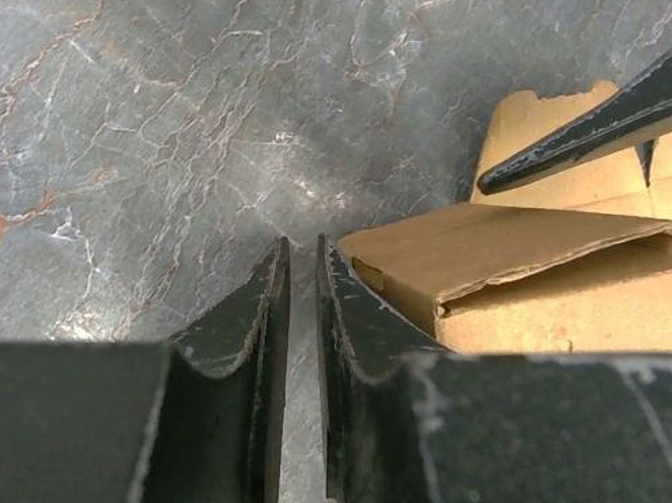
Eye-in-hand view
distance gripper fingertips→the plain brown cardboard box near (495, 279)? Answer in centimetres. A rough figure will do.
around 6 cm
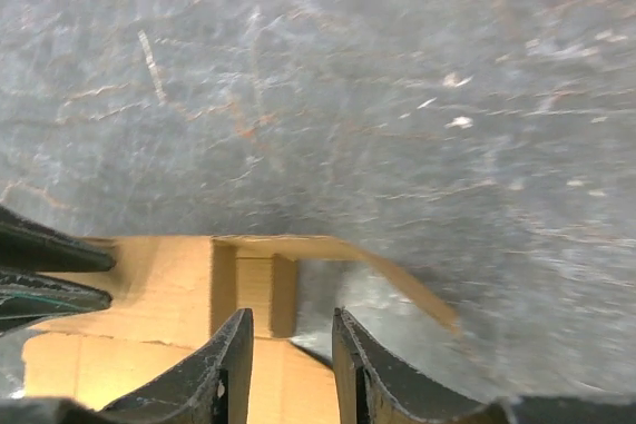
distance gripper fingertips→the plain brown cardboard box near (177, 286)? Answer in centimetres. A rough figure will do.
around 7 cm
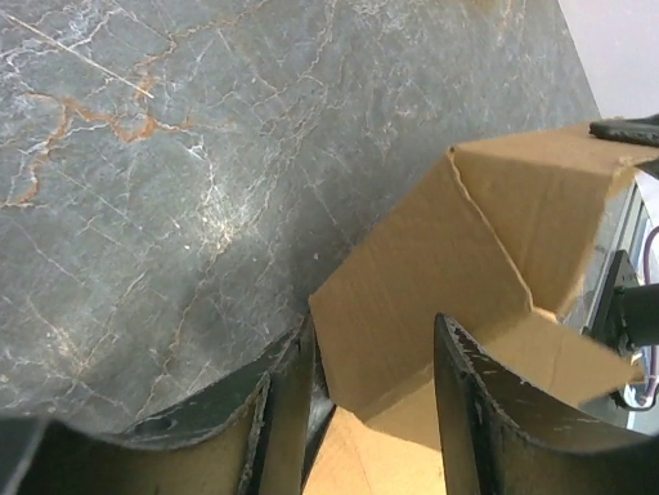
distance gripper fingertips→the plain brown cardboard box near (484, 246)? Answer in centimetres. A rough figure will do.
around 4 cm
